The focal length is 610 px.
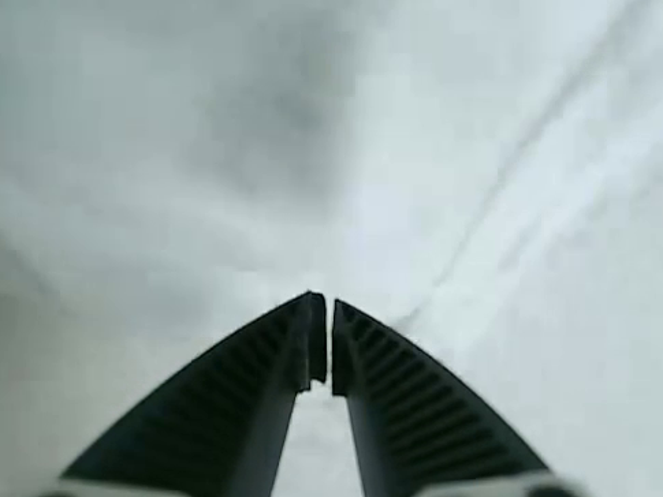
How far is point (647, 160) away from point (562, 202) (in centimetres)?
2.3

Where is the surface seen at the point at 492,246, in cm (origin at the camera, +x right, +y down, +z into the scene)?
(4.5, -0.1, 17.1)

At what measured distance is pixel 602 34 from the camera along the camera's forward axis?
142 millimetres

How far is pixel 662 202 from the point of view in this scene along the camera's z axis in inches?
6.34

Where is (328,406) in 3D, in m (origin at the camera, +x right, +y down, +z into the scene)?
(-0.001, 0.051, 0.202)

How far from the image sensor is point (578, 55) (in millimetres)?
145

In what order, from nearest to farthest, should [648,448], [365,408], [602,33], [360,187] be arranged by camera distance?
[365,408]
[602,33]
[360,187]
[648,448]

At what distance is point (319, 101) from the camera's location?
0.156 m

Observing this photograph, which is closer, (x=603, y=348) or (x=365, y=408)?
(x=365, y=408)

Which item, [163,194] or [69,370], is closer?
[163,194]

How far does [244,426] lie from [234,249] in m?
0.089

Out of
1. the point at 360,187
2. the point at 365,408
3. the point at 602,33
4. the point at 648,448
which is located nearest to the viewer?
the point at 365,408

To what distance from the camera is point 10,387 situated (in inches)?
8.21

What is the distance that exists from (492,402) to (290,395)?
100 millimetres

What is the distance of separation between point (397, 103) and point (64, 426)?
0.155m

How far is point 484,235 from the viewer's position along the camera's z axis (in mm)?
170

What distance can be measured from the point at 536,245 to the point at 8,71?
5.76 inches

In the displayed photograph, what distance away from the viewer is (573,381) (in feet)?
0.625

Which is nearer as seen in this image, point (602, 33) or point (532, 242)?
point (602, 33)

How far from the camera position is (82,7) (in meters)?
0.150

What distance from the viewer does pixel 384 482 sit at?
8.6 centimetres

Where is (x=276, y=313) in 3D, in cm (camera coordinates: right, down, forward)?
(-1.1, 1.3, 12.7)

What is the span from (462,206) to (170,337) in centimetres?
9.8
